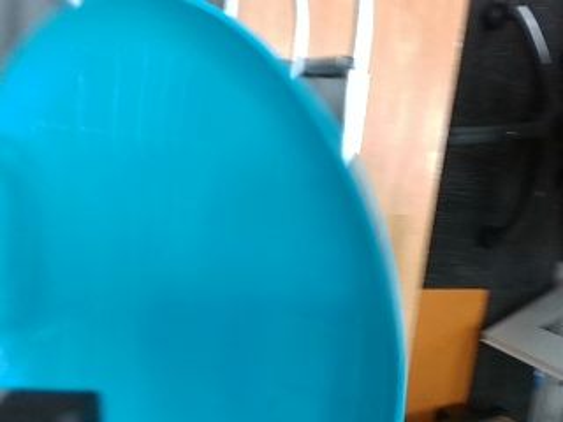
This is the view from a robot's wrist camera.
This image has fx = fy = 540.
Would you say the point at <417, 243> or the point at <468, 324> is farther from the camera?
the point at <468, 324>
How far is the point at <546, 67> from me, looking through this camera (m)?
~1.31 meters
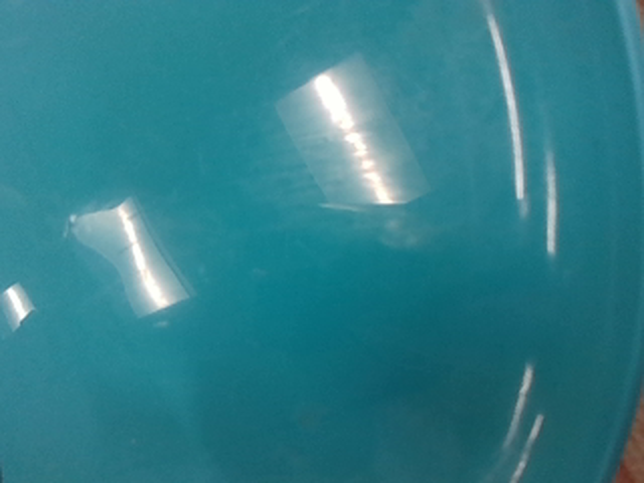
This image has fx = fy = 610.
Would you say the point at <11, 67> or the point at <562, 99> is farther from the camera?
the point at <11, 67>
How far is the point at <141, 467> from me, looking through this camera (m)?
~0.10 meters
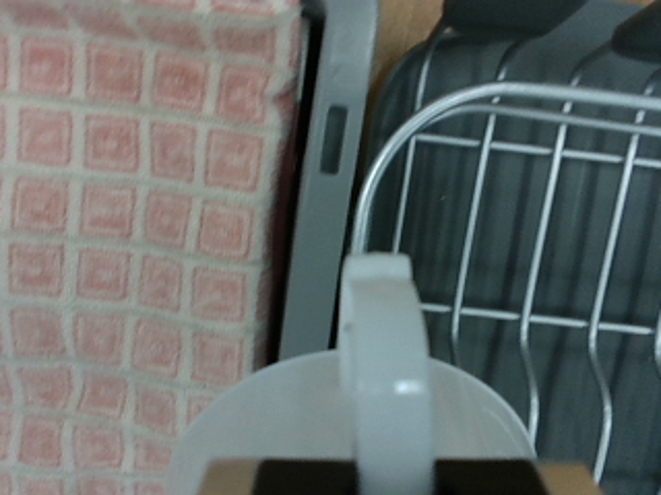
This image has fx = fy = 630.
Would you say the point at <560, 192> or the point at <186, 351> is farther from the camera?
the point at <560, 192>
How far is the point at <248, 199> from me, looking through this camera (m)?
~0.21 meters
